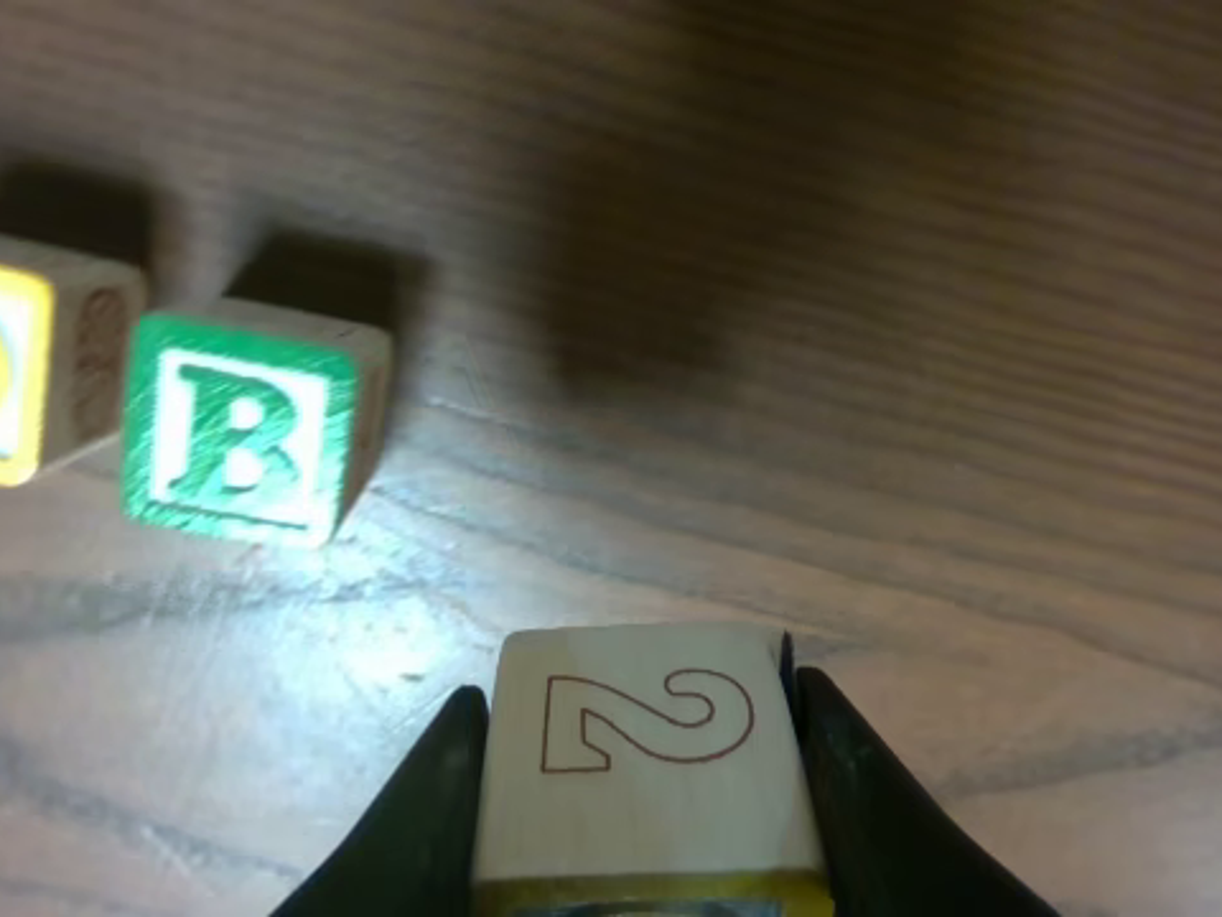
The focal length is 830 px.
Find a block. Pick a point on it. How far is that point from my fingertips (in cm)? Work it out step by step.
Where the fingertips would meet: pixel (619, 758), depth ≈ 9.5 cm
Block: pixel (647, 816), depth ≈ 7.3 cm
Forward = object depth - fingertip depth = 7.3 - 9.5 = -2.2 cm
Right of the fingertips ≈ 0.3 cm
Down from the fingertips ≈ -0.3 cm
Straight-line distance = √(forward² + right² + down²) = √((-2.2)² + 0.3² + (-0.3)²) = 2.2 cm
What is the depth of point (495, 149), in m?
0.138
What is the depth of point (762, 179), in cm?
14.4
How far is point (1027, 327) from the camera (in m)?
0.156
